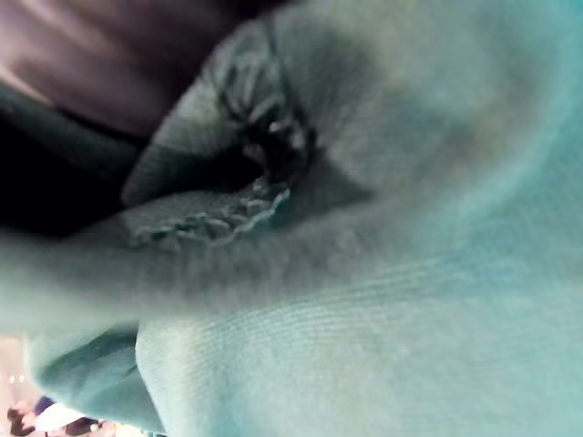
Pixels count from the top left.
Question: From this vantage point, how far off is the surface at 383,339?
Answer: 8.5 cm

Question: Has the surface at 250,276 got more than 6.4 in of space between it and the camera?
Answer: No

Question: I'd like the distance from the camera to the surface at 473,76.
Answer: 7.2 cm

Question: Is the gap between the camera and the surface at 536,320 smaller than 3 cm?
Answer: No

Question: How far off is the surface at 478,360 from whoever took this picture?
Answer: 8.8 cm

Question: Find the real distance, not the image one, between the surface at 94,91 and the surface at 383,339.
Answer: 11.1 cm

